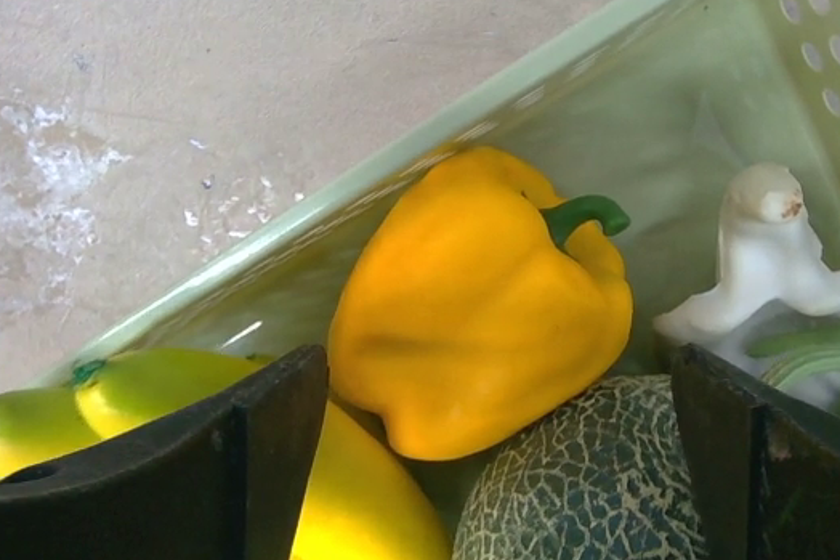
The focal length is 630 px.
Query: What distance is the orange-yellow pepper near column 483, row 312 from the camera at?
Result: The camera is 14.9 centimeters from the orange-yellow pepper near column 483, row 312.
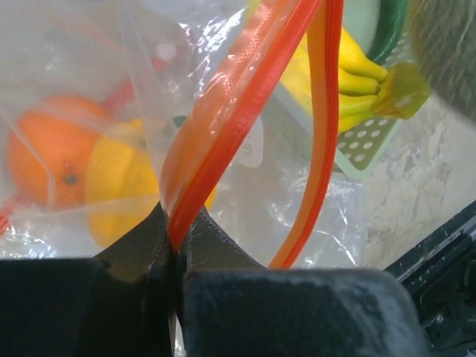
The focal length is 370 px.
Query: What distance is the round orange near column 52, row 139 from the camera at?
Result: The camera is 28.6 centimeters from the round orange near column 52, row 139.
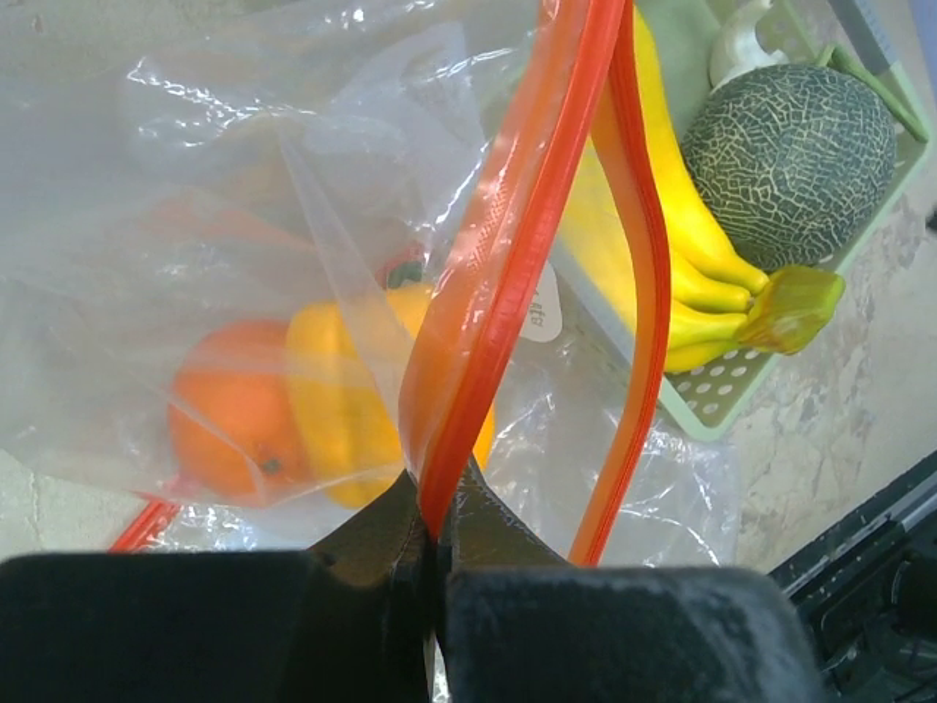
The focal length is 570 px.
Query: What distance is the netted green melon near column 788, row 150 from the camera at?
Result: The camera is 29.4 centimeters from the netted green melon near column 788, row 150.
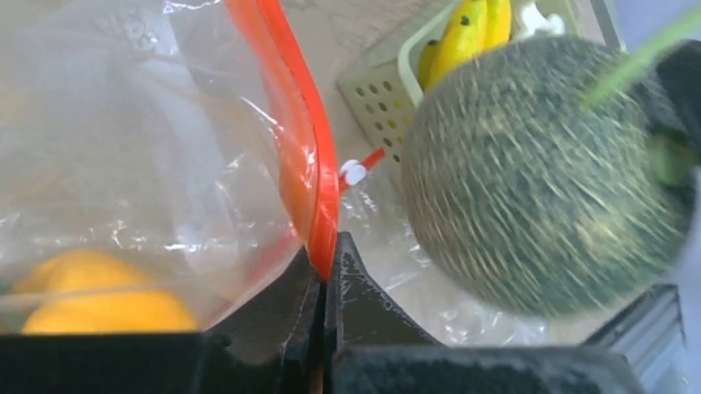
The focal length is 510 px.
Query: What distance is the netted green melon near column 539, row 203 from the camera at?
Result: The camera is 16.7 centimeters from the netted green melon near column 539, row 203.
